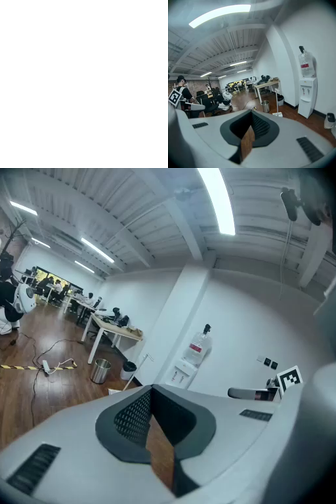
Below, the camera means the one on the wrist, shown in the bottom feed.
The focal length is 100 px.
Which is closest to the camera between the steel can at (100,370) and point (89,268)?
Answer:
The steel can at (100,370)
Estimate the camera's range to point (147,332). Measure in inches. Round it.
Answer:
86 inches
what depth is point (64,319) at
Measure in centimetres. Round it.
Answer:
223 centimetres
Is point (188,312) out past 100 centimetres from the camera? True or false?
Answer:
True
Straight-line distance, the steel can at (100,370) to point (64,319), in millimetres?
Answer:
2931 millimetres
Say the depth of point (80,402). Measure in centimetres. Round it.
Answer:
71 centimetres
